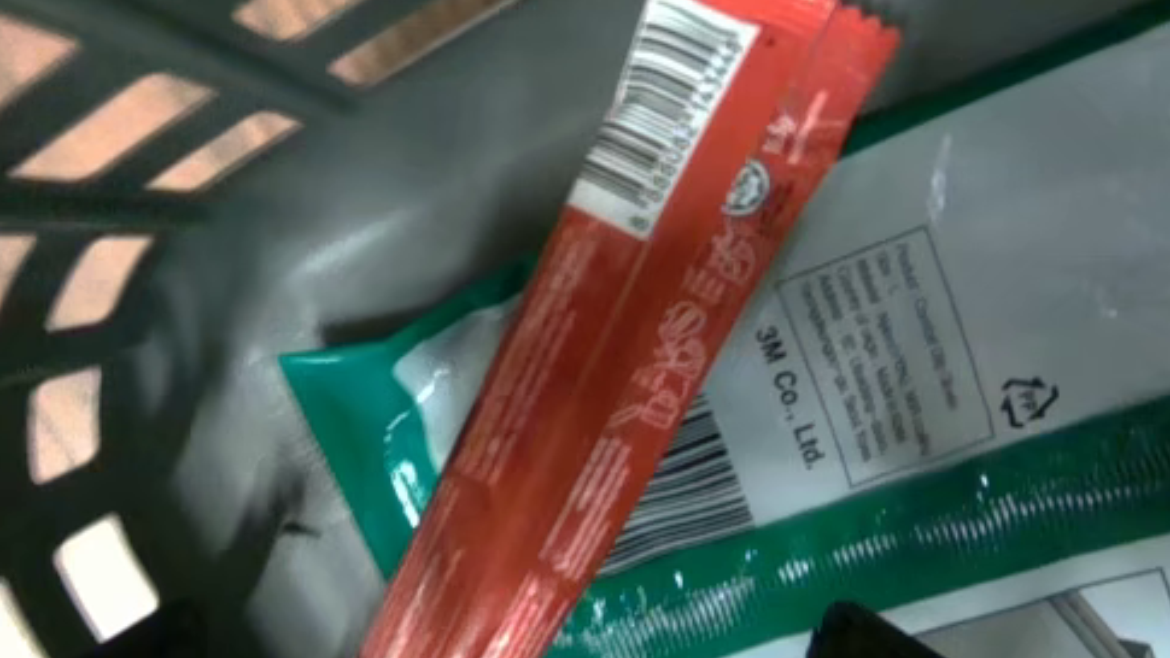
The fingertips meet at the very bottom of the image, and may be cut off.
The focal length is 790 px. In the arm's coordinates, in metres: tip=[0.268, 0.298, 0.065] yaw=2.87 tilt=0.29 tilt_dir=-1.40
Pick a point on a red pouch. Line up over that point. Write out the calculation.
Red pouch: at (758, 56)
Going straight down, the gripper lands at: (519, 558)
Error right in the image ≈ 0.031 m
Error up in the image ≈ 0.073 m
Image right, in the arm's axes = (cos(yaw), sin(yaw)) = (cos(2.87), sin(2.87)) = (-0.963, 0.268)
Image up, in the arm's axes = (-sin(yaw), cos(yaw)) = (-0.268, -0.963)
Move = error right × image right + error up × image up = 0.031 × (-0.963, 0.268) + 0.073 × (-0.268, -0.963) = (-0.049, -0.062) m
Goal = tip + move = (0.268, 0.298) + (-0.049, -0.062) = (0.219, 0.236) m
Distance to move = √((-0.049)² + (-0.062)²) = 0.079 m
Already lined up (within 0.02 m)? 0.079 ≥ 0.02, so no
